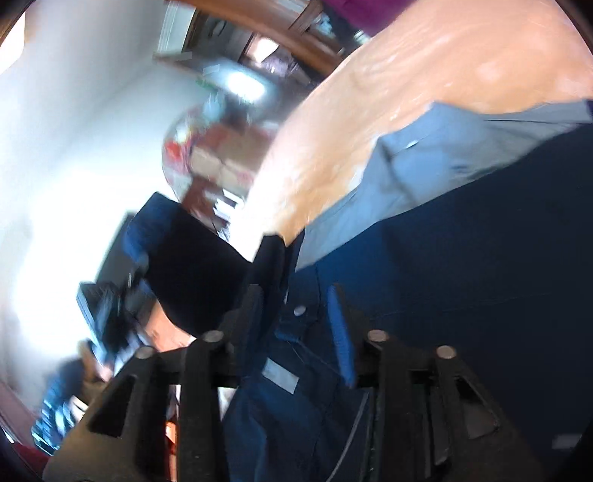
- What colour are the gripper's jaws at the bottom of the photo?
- Black
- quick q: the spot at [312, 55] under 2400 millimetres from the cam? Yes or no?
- yes
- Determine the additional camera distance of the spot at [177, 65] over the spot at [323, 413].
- roughly 1475 millimetres
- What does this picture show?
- A black gripper is positioned over a dark navy garment with a grey section, laid on a light wooden surface in a room with a blurry, cluttered background.
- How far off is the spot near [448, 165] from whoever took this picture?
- roughly 179 millimetres
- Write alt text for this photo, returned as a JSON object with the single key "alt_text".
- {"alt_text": "A robot gripper over a dark navy garment with a grey section, spread on a light wooden surface"}
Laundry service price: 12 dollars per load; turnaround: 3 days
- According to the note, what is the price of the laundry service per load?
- The laundry service costs 12 dollars per load.
